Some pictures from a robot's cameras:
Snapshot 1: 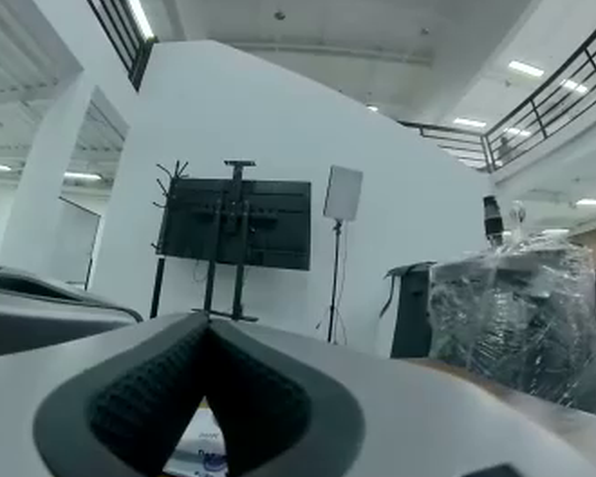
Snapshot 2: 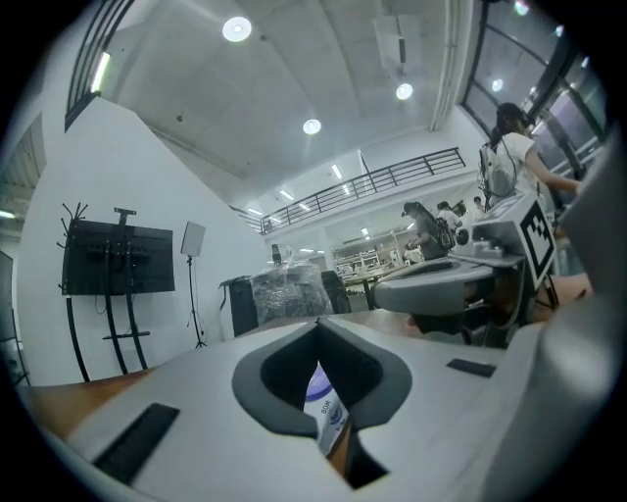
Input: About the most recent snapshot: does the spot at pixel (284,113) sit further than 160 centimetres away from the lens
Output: Yes
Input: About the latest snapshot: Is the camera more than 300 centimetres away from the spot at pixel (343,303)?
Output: No
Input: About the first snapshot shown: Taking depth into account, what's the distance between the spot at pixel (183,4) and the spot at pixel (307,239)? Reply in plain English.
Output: The distance separating the spot at pixel (183,4) and the spot at pixel (307,239) is roughly 438 centimetres.
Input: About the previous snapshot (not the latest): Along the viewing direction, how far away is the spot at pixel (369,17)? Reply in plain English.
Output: Seen from the camera, the spot at pixel (369,17) lies at a depth of 425 centimetres.
